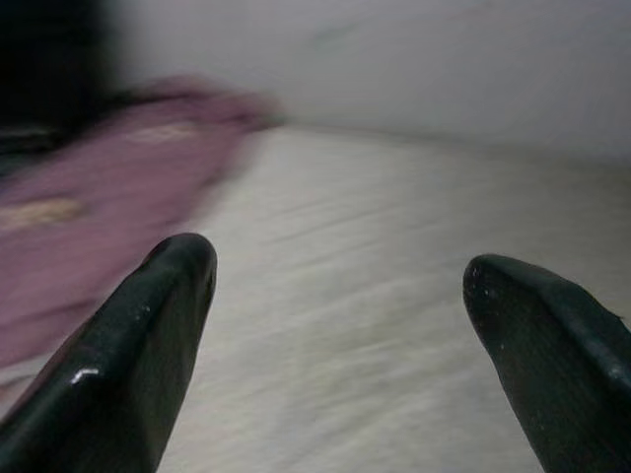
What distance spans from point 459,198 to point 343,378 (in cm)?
57.6

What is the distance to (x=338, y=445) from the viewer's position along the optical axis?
1.383 feet

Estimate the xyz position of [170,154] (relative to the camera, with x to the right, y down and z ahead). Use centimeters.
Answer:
(-35.4, -19.6, 95.7)

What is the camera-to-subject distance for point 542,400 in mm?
72

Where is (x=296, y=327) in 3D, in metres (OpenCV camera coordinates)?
(-0.030, 0.128, 0.558)

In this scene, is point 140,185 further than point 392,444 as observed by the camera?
Yes

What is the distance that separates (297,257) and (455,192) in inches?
17.87

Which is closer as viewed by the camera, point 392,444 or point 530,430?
point 530,430

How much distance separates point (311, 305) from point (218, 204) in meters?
0.340

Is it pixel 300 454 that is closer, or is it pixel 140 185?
pixel 300 454

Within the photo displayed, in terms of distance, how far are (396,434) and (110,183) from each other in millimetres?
745

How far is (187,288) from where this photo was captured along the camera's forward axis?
8.0 cm

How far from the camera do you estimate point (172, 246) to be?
0.296ft

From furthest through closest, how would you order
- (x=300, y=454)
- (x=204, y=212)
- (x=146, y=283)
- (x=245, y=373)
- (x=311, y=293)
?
(x=204, y=212) > (x=311, y=293) > (x=245, y=373) > (x=300, y=454) > (x=146, y=283)

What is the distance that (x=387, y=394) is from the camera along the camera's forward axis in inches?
18.78

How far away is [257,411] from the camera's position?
451 millimetres

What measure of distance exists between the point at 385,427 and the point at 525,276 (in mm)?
417

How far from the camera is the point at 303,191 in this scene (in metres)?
0.892

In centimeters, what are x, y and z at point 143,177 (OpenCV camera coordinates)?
(-37.9, -12.7, 86.8)

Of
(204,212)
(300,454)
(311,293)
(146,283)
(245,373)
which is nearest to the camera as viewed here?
(146,283)

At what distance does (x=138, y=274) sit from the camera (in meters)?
0.077

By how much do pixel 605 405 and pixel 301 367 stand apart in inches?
18.57

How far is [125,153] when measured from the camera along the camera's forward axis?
3.111ft
